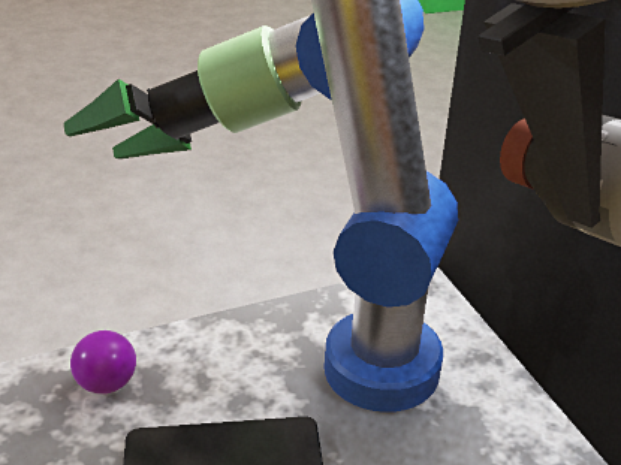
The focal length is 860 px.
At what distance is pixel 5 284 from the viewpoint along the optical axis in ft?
6.153

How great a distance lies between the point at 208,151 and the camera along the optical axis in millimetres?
2377

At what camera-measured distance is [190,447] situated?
2.291 feet

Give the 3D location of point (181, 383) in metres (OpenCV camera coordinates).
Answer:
(-0.113, 0.133, 0.768)

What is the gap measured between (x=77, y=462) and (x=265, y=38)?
369 mm

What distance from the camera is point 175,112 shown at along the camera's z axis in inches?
28.34

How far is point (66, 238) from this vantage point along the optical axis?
6.630ft

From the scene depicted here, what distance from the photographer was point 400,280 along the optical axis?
0.666 metres

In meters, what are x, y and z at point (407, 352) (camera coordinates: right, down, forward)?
(0.085, 0.104, 0.738)

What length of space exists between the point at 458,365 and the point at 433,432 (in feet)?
0.295

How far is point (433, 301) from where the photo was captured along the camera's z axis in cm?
87.4

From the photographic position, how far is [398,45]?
0.600 metres

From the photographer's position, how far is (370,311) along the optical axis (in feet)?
2.342

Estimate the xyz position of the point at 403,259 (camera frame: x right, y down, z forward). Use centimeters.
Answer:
(7.2, 2.1, 65.4)
